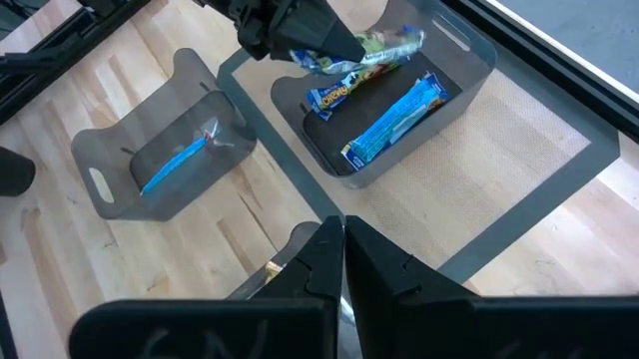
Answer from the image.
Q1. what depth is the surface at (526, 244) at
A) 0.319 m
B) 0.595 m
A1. A

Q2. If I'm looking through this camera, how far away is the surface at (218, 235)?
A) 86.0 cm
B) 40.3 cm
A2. B

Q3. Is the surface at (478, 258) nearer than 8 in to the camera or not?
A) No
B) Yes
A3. A

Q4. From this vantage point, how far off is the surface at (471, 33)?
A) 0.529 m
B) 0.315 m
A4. B

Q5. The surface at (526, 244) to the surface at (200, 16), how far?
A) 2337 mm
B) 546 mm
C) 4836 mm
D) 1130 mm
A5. B

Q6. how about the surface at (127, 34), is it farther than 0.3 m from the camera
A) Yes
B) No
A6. A

